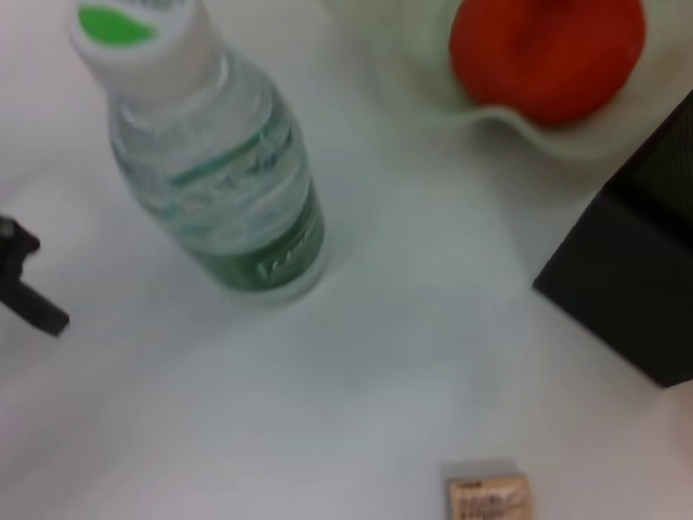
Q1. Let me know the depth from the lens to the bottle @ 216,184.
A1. About 0.196m

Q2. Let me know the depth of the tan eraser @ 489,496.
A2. About 0.267m

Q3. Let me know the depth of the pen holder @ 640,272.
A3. About 0.221m

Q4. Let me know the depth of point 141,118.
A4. About 0.174m

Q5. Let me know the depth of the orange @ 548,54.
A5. About 0.292m

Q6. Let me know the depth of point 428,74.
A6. About 0.334m

